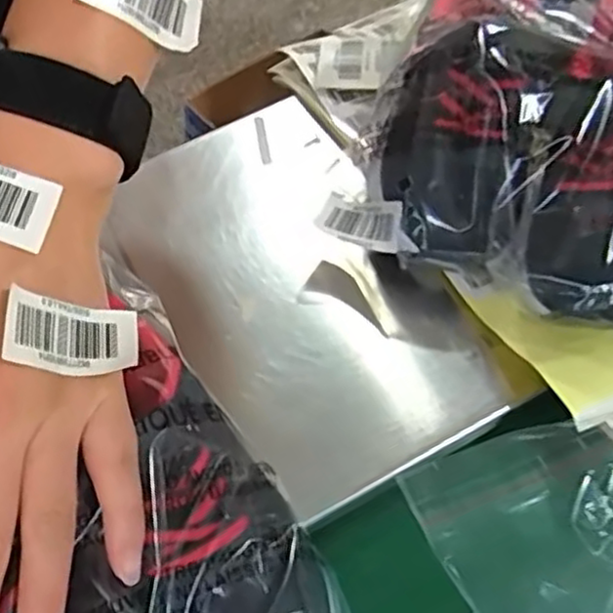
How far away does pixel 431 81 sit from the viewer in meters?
0.38

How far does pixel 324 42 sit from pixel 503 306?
225mm

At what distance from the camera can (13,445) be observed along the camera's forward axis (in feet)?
0.68

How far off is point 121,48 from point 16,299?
105 mm

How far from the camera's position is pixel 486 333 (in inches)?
14.64

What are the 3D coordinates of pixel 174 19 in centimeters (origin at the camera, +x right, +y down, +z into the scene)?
(-5.1, -10.7, 26.2)

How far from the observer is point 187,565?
0.25 meters

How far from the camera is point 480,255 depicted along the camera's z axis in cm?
36.2

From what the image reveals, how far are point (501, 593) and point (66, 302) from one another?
0.19 m

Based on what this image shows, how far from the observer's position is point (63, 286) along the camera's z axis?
0.763 feet

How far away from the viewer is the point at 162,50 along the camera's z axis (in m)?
0.26

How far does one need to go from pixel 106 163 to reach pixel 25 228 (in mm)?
39

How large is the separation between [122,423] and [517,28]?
266 millimetres

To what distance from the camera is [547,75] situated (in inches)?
13.96

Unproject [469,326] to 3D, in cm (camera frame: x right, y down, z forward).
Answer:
(7.8, 1.1, 38.0)

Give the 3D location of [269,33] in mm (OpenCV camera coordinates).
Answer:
(-100, -632, 1669)

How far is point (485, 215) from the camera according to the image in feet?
1.17

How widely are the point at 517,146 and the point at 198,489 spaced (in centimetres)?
21.6
